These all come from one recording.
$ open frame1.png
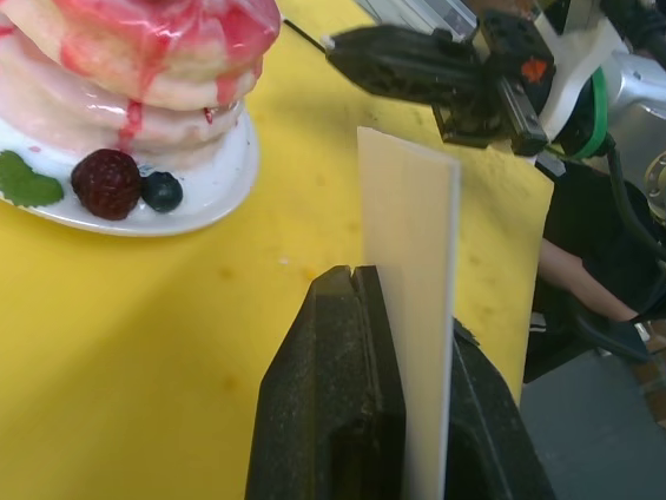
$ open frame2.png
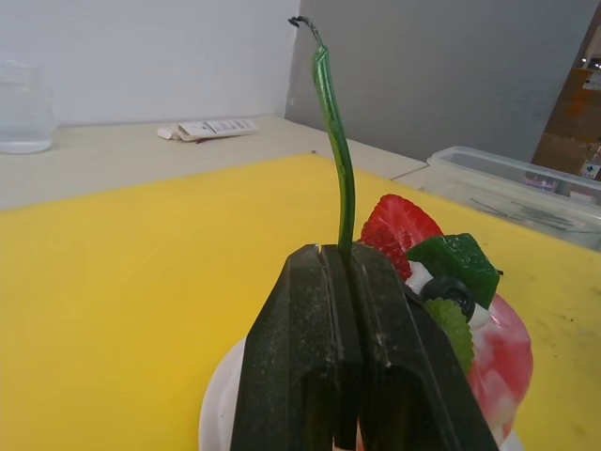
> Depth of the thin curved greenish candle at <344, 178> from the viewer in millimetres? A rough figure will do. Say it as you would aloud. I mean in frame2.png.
eighty-nine millimetres
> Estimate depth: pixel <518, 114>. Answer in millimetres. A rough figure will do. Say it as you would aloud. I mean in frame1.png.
one hundred ninety-two millimetres
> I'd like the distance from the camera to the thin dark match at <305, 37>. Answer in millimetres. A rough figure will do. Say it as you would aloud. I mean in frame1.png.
two hundred seventy millimetres
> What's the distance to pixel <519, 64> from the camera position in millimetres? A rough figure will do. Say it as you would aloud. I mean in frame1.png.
two hundred three millimetres
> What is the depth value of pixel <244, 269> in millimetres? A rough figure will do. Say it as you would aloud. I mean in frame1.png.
one hundred fifty-six millimetres
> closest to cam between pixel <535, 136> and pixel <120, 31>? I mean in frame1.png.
pixel <120, 31>
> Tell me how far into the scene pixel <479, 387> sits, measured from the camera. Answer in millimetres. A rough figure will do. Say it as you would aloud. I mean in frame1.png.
sixty-five millimetres
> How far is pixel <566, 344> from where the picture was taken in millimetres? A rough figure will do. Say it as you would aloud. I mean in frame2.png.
two hundred twenty-nine millimetres
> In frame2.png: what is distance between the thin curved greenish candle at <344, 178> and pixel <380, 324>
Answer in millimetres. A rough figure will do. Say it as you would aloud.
thirty-nine millimetres
